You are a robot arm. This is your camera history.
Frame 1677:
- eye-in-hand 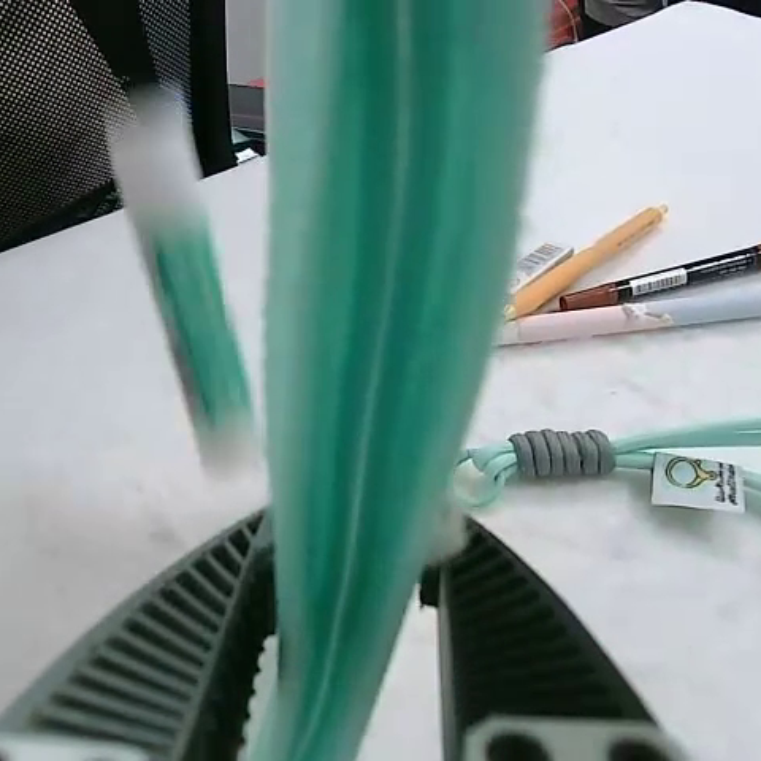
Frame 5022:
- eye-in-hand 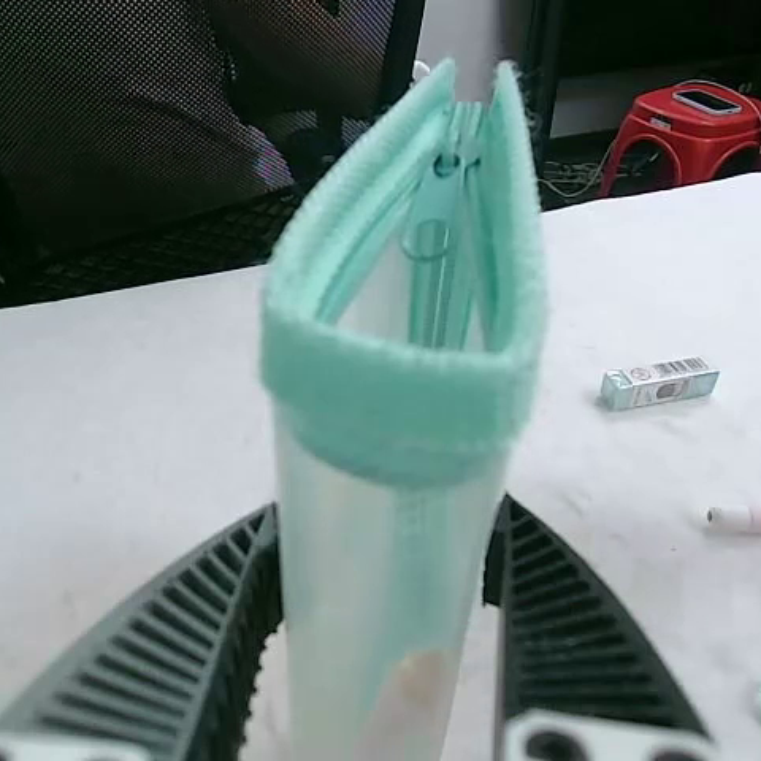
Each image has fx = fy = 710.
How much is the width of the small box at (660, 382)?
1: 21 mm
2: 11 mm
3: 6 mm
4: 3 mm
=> 1
